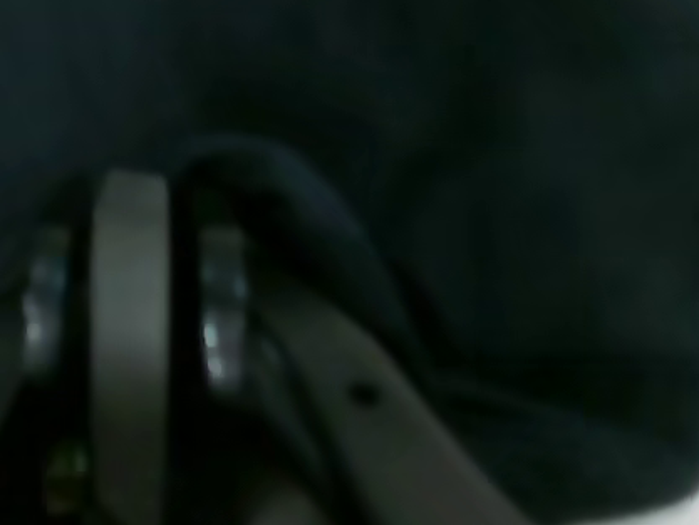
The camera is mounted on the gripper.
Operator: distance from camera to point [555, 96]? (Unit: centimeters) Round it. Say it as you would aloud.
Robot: Sixteen centimetres.
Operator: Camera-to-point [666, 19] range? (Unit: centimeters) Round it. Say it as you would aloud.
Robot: Sixteen centimetres.
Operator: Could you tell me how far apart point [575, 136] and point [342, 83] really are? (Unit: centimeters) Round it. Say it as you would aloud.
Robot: Four centimetres.
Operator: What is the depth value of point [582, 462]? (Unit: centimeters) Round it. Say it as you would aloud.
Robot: Sixteen centimetres.
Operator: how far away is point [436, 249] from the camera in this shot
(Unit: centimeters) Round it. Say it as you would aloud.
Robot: Sixteen centimetres.
